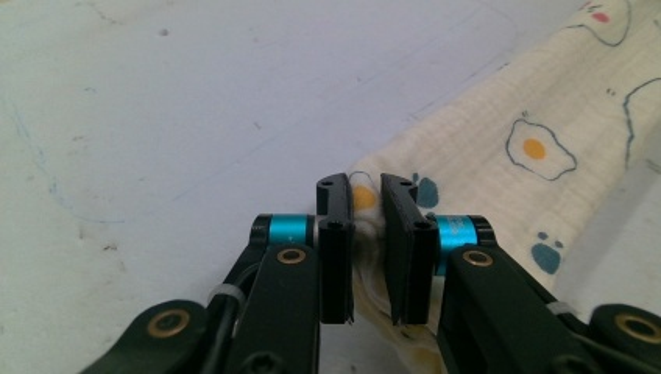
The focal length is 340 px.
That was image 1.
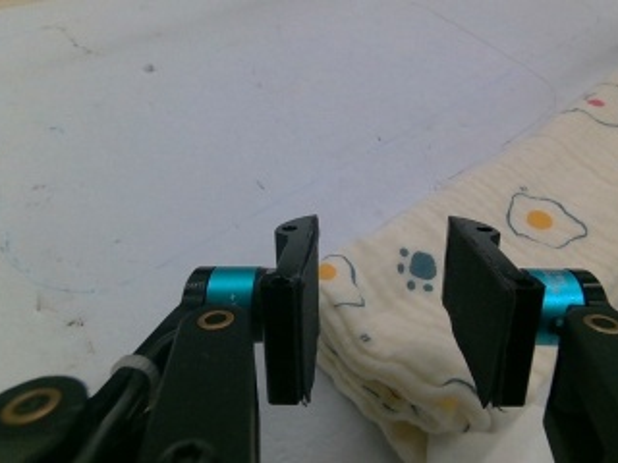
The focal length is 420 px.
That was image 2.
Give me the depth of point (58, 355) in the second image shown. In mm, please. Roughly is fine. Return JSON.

{"value_mm": 137}

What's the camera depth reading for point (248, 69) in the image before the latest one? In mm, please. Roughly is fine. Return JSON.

{"value_mm": 197}

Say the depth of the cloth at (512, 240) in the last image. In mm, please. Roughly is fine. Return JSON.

{"value_mm": 148}

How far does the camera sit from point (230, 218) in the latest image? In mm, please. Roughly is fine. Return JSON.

{"value_mm": 172}

